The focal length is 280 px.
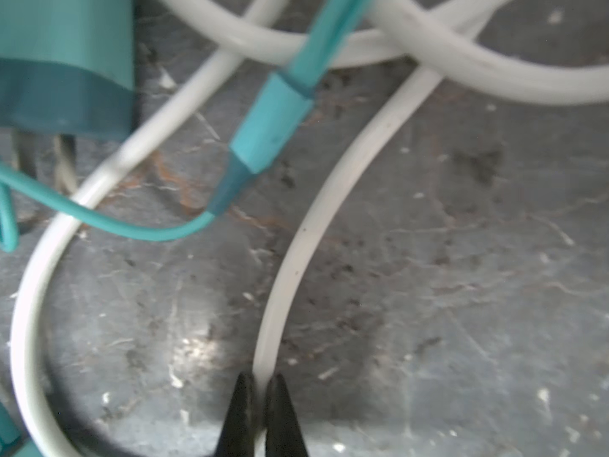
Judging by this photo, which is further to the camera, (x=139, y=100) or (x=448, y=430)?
(x=448, y=430)

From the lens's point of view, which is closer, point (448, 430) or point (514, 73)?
point (514, 73)

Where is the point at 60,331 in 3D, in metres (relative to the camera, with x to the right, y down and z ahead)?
(-0.088, 0.035, 0.091)

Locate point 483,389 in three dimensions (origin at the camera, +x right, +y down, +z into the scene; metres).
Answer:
(0.056, 0.048, 0.100)

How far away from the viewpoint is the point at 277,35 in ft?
0.240

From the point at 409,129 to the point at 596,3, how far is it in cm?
5.2

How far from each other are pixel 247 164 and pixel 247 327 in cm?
5.2

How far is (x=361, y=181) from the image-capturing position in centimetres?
8.8

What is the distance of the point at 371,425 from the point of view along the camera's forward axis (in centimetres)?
10.1

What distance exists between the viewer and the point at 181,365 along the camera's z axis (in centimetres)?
9.5

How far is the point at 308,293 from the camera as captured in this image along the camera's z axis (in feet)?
0.305

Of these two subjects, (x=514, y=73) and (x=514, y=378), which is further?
(x=514, y=378)

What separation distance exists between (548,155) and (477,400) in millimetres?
73

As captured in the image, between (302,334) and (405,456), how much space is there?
53mm

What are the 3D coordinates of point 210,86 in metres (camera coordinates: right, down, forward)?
(-0.028, -0.040, 0.081)

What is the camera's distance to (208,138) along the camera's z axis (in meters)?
0.084

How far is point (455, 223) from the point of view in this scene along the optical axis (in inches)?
3.62

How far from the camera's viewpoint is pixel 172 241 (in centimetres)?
8.8

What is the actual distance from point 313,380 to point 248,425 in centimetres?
3.3

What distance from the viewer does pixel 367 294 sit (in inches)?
3.70

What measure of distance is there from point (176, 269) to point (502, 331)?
10.4cm
